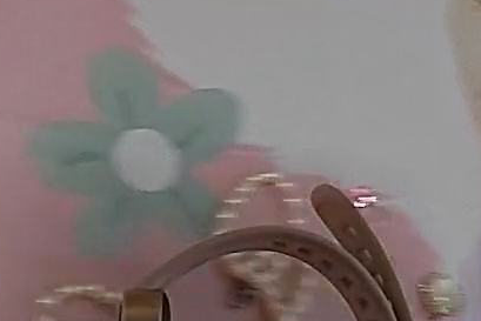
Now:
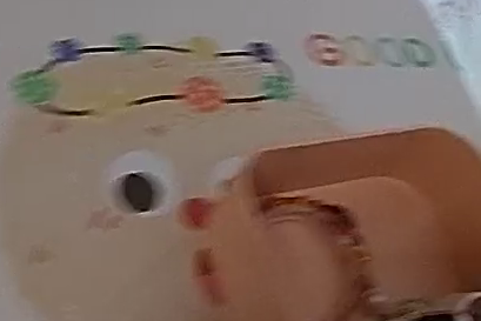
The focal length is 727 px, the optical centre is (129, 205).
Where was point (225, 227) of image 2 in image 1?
out of view
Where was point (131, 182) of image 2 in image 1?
out of view
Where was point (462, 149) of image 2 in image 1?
out of view
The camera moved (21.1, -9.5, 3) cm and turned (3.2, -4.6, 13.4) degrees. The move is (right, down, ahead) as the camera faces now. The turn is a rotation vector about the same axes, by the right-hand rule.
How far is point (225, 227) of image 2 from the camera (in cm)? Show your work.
Match in image 1: out of view, so can't triangulate
Estimated depth ≈ 27.2 cm
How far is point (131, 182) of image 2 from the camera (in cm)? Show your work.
Match in image 1: out of view, so can't triangulate
Estimated depth ≈ 29.8 cm
